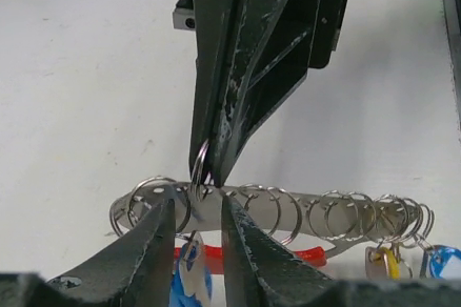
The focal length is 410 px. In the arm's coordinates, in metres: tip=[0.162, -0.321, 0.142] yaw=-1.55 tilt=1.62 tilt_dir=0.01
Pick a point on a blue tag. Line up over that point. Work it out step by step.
Blue tag: pixel (449, 263)
Where the gripper would land: (204, 215)
Gap right in the picture ≈ 0.099 m
Gap up in the picture ≈ 0.014 m, ignoring height (the point only appears below the landing spot because of the viewpoint)
Picture right, in the arm's axes = (cos(yaw), sin(yaw)) = (cos(-1.55), sin(-1.55)) = (0.021, -1.000)
Picture up, in the arm's axes = (-sin(yaw), cos(yaw)) = (1.000, 0.021)
Move = gap right × picture right + gap up × picture up = 0.099 × (0.021, -1.000) + 0.014 × (1.000, 0.021) = (0.016, -0.099) m
New position = tip + move = (0.162, -0.321) + (0.016, -0.099) = (0.178, -0.420) m
Distance to move = √(0.016² + (-0.099)²) = 0.100 m
Lined up already (within 0.02 m)? 0.100 ≥ 0.02, so no
